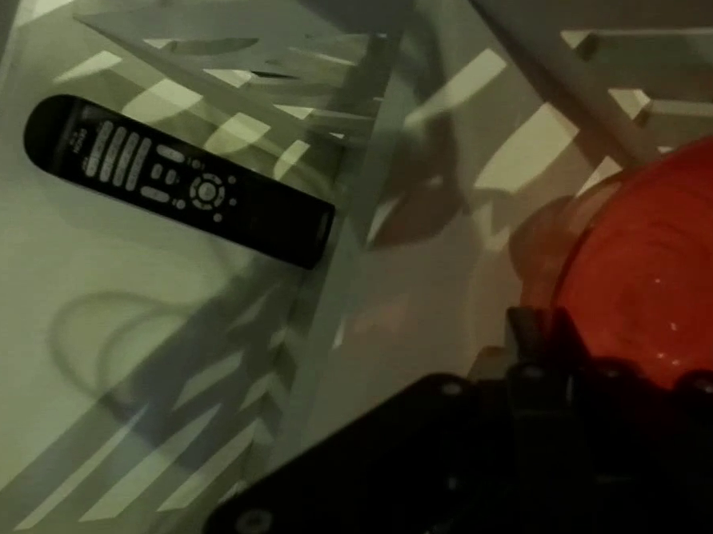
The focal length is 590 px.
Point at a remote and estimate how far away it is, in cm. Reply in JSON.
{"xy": [182, 177], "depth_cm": 40.6}
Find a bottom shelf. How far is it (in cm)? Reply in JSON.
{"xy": [6, 346], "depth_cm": 38.0}
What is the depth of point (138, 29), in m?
0.347
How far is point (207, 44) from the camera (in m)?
0.324
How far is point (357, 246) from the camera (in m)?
0.171
